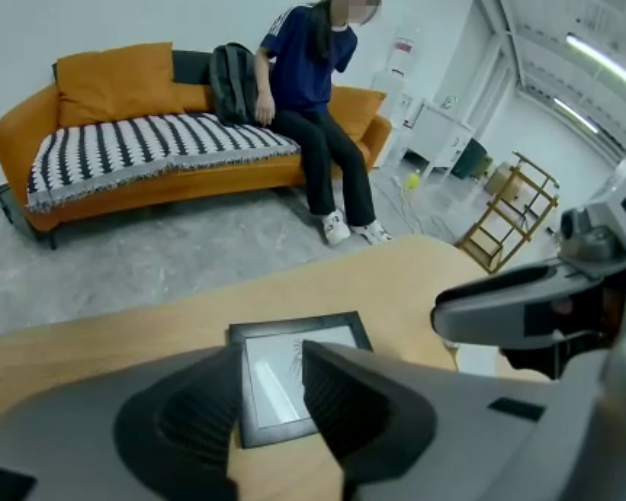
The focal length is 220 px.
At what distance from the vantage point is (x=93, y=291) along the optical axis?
1.638 ft

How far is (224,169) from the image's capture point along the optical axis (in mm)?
693

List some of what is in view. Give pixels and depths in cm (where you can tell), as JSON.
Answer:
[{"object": "orange sofa", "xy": [22, 134]}, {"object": "seated person", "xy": [313, 109], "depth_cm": 91.1}]

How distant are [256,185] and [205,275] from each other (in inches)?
16.75

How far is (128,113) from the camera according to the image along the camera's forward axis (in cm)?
56.9

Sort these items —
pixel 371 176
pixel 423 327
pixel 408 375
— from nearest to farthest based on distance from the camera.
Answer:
pixel 408 375 < pixel 423 327 < pixel 371 176

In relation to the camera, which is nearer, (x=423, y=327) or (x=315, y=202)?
(x=423, y=327)

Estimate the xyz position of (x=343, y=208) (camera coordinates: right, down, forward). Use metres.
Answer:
(0.189, -0.254, 1.326)

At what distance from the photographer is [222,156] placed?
66.3 centimetres

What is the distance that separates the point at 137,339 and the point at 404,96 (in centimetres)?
214.3

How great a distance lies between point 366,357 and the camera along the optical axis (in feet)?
0.259

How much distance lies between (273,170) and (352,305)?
2.382 feet

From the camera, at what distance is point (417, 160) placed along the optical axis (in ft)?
9.073

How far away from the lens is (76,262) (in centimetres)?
51.6

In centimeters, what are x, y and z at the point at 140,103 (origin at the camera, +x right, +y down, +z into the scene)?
(-66.0, -58.3, 58.1)

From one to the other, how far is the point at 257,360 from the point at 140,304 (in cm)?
62.0

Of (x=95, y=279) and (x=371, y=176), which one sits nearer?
(x=95, y=279)

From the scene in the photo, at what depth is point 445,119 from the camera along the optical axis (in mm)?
2122
